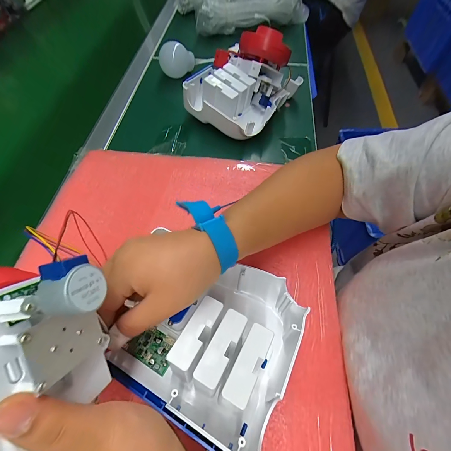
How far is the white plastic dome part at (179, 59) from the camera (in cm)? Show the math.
Edge pixels: (175, 40), (175, 78)
Real size ≈ 7.6 cm
Apparent size = 78 - 40 = 38 px
Focal length ≈ 250 px
Depth = focal length * real size / apparent size = 250 * 7.6 / 38 = 50.0 cm
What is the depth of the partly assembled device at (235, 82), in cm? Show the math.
Edge pixels: (195, 117), (283, 34)
Real size ≈ 20.0 cm
Apparent size = sqrt((283 - 195)^2 + (117 - 34)^2) = 121 px
Depth = focal length * real size / apparent size = 250 * 20.0 / 121 = 41.3 cm
